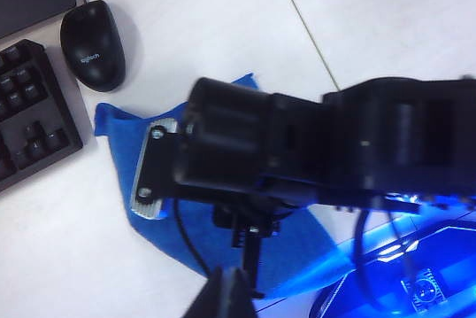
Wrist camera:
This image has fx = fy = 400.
**Question:** Tell me if the black mouse at column 94, row 57 is further right than the fingers.
**Answer:** No.

**Question:** Where is the keyboard at column 16, row 120 left-right relative to the gripper fingers, and how far? Give it in centimeters. Roughly is fine.
**Answer:** Left by 26 centimetres.

**Question:** Is the gripper going to be short of the keyboard at column 16, row 120 even after moving 10 centimetres in the direction it points?
**Answer:** Yes.

**Question:** Along the approach direction, how far must the gripper still advance to reach the black mouse at column 94, row 57? Give it in centimeters. Roughly is fine.
**Answer:** ~34 centimetres.

